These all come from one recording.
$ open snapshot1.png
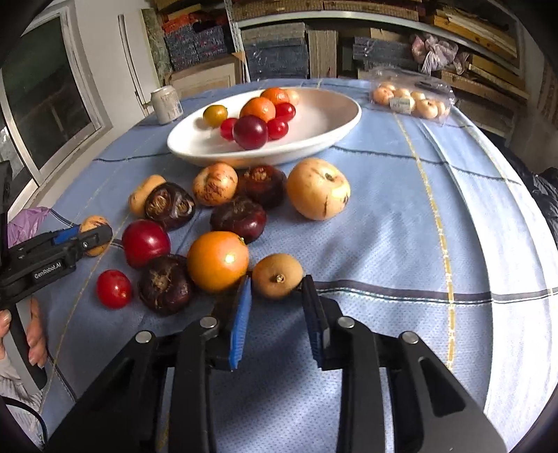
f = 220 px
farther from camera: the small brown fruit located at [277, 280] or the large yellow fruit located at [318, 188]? The large yellow fruit
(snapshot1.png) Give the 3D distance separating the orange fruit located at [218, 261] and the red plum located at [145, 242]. 6.6 centimeters
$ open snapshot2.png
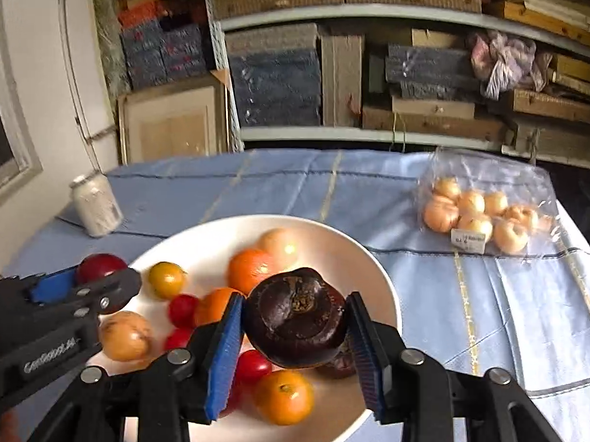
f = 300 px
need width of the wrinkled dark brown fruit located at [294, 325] 4.2 centimeters
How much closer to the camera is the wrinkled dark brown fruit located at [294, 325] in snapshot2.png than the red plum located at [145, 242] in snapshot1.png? 2.6 centimeters
